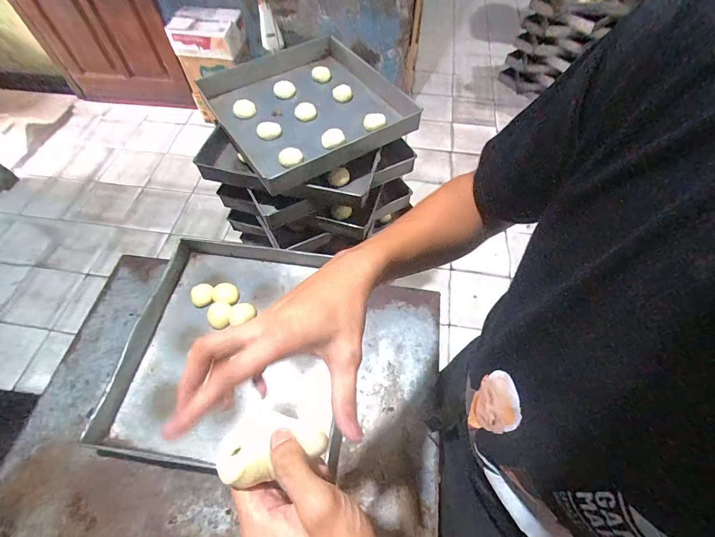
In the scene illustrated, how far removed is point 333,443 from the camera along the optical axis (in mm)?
631

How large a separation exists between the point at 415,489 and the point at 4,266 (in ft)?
7.375

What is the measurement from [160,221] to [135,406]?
54.36 inches

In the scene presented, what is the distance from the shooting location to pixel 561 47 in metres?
2.171

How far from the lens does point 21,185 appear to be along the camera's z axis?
202.2 centimetres

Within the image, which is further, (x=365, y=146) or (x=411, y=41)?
(x=411, y=41)

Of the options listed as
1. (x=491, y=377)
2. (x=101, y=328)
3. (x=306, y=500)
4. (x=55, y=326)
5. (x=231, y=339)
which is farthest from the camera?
(x=55, y=326)

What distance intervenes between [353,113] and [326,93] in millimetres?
121

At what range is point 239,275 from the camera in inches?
32.81

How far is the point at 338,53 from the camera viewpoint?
1015 millimetres

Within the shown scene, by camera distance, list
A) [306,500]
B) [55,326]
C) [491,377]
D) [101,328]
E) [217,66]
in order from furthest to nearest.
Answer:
[217,66], [55,326], [101,328], [491,377], [306,500]

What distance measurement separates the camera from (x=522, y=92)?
227.2cm

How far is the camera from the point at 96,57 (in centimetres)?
212.0

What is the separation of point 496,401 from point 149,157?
2316mm

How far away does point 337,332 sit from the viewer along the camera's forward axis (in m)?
0.279

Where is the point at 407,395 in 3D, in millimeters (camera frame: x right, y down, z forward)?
(102, 260, 697)

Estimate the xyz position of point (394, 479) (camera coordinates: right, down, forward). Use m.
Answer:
(0.068, 0.390, 0.627)

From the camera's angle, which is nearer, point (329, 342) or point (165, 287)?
point (329, 342)

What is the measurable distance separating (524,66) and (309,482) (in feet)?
9.062

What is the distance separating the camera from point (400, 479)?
0.627 meters

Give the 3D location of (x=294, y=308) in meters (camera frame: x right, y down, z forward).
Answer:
(-0.052, 0.033, 0.278)

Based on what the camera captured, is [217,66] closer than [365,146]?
No

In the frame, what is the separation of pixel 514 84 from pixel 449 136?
60.9 centimetres
